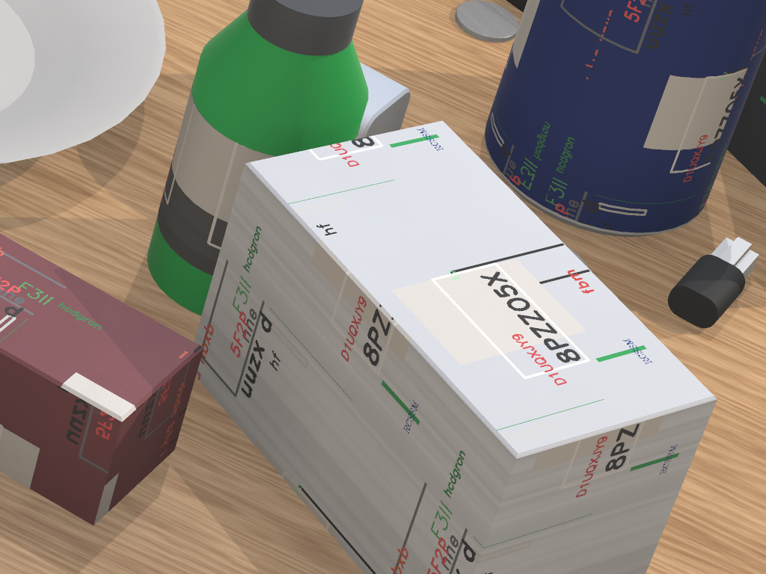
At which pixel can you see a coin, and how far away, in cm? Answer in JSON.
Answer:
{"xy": [486, 21], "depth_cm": 112.0}

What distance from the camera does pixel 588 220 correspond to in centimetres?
103.6

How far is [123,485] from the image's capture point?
2.906 feet

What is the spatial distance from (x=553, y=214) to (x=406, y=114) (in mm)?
63

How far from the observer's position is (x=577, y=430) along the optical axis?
84.3 centimetres

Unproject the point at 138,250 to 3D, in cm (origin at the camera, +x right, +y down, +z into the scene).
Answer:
(-7.1, -1.1, 97.8)

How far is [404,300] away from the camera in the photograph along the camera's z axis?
868 millimetres

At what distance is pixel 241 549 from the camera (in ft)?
2.915

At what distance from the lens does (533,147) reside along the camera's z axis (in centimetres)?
103.3

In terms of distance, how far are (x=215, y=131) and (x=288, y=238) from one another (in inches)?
2.14

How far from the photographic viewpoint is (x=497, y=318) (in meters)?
0.871

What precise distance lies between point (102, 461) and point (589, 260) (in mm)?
219

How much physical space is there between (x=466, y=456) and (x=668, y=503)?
0.071m

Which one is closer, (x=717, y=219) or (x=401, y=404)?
(x=401, y=404)

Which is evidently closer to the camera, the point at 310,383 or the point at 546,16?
the point at 310,383

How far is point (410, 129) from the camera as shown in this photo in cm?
92.9

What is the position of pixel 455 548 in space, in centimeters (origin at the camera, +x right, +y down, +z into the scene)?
(1.8, 6.7, 85.7)

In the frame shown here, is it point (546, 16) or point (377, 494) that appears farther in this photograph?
point (546, 16)

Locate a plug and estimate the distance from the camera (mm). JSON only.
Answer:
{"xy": [713, 283], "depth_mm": 1018}
